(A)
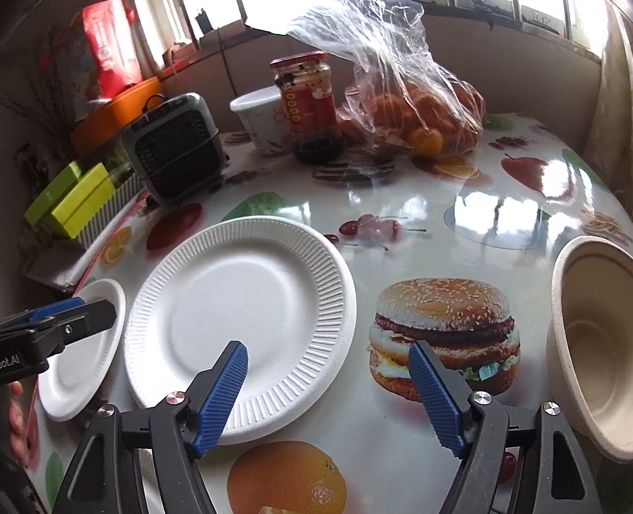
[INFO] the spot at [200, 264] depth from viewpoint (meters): 0.21
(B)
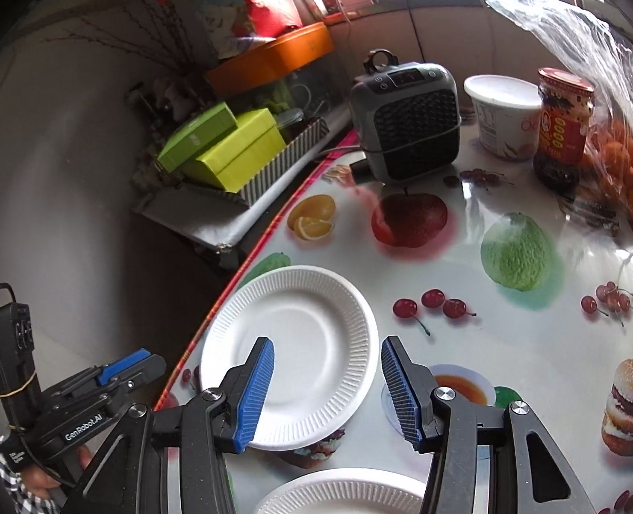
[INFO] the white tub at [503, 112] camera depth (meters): 0.21
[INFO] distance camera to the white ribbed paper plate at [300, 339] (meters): 0.23
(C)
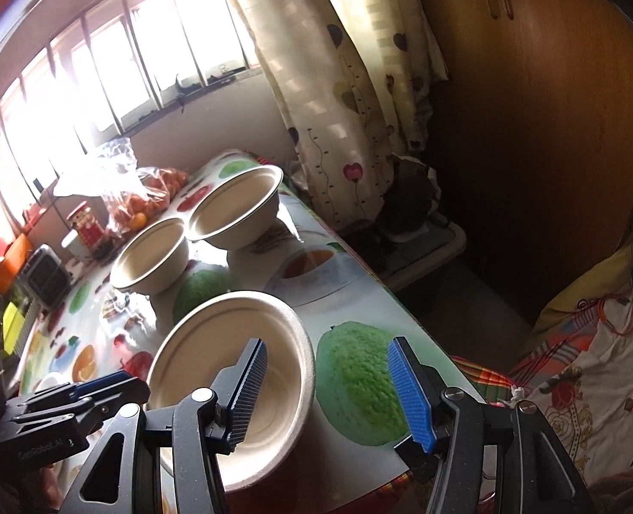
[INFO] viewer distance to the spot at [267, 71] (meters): 0.45
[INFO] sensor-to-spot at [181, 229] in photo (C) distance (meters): 0.32
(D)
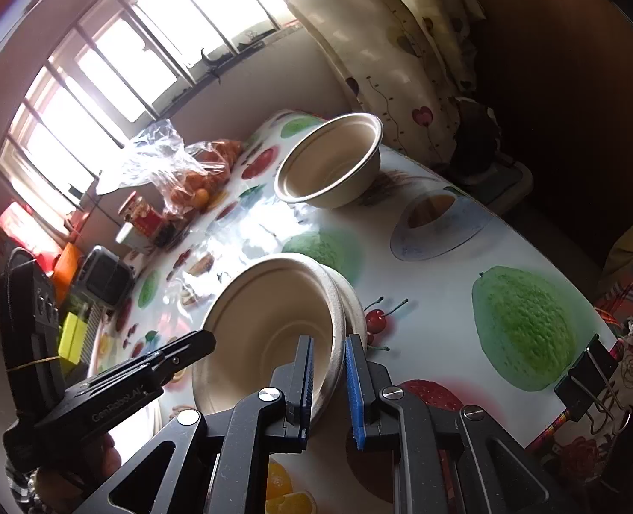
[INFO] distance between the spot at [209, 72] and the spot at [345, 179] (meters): 0.65
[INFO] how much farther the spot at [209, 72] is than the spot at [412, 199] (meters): 0.32
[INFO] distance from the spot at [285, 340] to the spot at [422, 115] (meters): 0.47
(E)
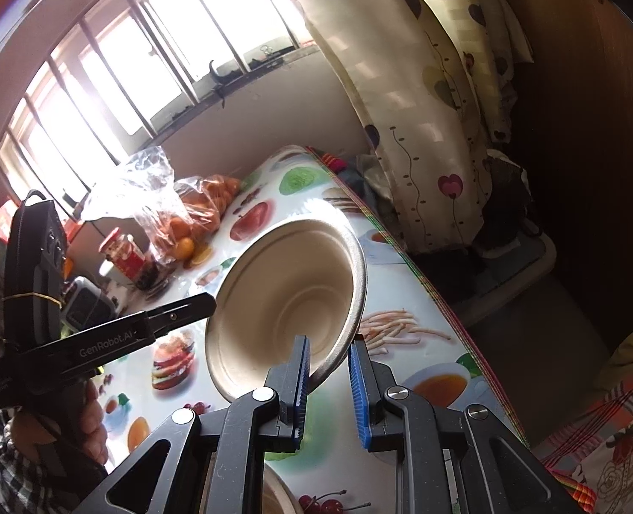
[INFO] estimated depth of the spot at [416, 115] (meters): 0.33
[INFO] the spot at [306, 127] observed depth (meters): 0.60
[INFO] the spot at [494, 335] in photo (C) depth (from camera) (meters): 0.72
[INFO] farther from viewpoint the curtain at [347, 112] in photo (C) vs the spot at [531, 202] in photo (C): spot at [531, 202] in photo (C)
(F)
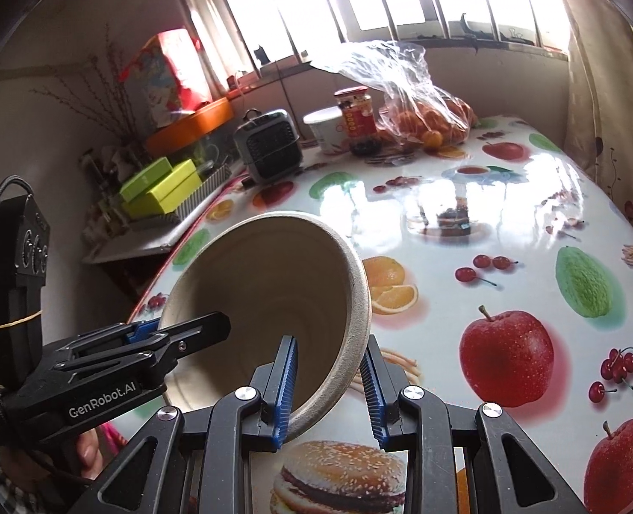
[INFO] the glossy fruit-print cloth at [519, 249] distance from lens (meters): 0.21
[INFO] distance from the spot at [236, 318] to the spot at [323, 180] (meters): 0.33
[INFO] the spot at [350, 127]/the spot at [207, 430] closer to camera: spot at [207, 430]
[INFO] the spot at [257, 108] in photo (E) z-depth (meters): 0.55
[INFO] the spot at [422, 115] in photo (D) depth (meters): 0.43
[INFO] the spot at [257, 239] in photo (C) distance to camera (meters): 0.28
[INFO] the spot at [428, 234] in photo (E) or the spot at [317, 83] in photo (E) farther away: spot at [317, 83] in photo (E)
